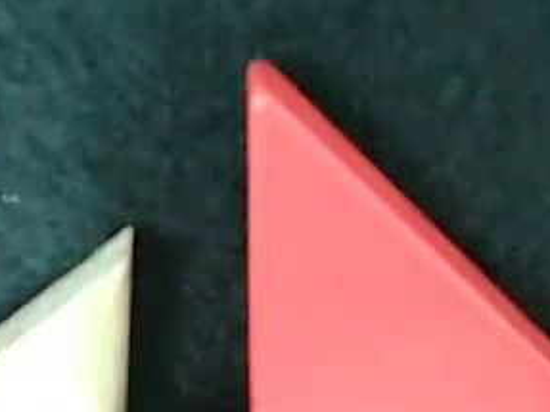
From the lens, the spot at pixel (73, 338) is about 95 millimeters away.
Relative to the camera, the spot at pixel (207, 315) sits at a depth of 103 millimeters.
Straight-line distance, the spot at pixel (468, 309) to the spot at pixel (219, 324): 29 millimeters.
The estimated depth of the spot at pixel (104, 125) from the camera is 92 millimeters.
